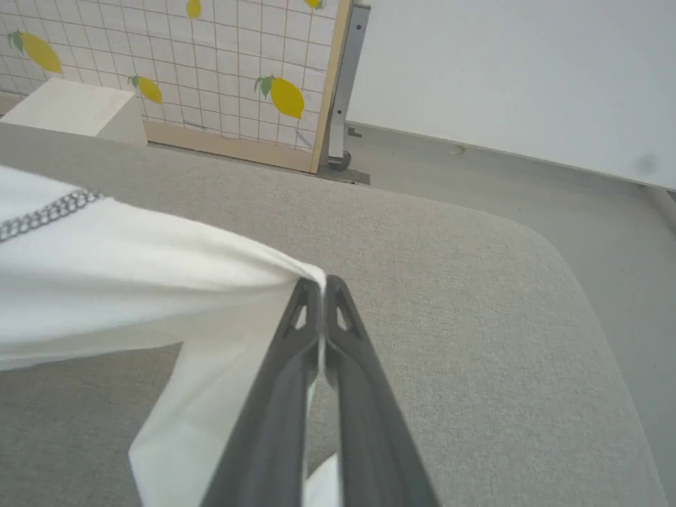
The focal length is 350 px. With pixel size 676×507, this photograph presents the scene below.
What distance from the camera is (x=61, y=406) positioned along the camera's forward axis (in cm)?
20.3

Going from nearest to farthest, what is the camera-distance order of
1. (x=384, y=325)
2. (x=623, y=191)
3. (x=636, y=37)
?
(x=384, y=325), (x=636, y=37), (x=623, y=191)

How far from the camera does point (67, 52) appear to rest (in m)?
0.732

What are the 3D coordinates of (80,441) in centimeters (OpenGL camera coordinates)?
(-15.7, -11.6, -19.6)

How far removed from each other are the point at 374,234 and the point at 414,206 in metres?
0.083

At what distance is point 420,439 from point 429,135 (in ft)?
3.183

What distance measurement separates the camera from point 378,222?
384 millimetres

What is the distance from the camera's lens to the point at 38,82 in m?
0.788

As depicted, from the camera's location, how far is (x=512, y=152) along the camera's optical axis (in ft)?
3.606

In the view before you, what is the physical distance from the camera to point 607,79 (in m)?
0.912

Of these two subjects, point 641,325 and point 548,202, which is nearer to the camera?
point 641,325

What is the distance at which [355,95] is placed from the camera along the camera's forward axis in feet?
3.216

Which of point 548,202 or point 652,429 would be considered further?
point 548,202

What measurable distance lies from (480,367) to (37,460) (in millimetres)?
322

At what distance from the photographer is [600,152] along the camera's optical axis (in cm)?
107.6

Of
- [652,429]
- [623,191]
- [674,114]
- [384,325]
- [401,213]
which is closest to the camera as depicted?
[384,325]

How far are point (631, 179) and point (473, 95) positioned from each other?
0.616 m

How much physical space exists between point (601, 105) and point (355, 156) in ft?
2.200

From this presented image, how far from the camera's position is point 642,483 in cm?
28.6

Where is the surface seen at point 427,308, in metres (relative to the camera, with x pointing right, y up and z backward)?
(0.081, -0.050, -0.325)

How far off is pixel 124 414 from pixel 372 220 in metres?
0.284

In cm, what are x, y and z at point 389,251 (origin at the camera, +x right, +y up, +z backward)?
(5.2, 0.2, -35.8)

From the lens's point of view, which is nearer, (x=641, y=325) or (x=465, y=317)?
(x=465, y=317)
